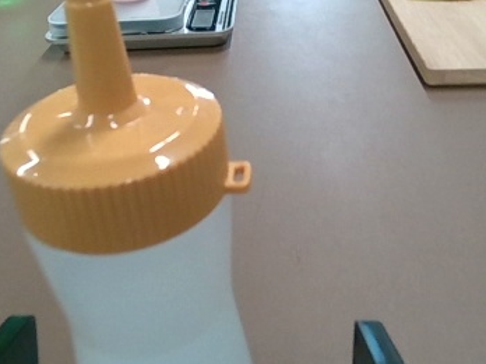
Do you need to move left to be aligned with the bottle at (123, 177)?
yep
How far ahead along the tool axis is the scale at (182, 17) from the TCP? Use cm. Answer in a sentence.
Counting only the direction the gripper points, the scale at (182, 17) is ahead of the jaw tips by 42.4 centimeters.
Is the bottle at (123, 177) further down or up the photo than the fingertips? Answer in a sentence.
The bottle at (123, 177) is further up in the photo.
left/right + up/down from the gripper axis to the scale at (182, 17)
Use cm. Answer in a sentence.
The alignment correction needed for the scale at (182, 17) in the tool frame is 4.2 centimeters to the left and 13.5 centimeters up.
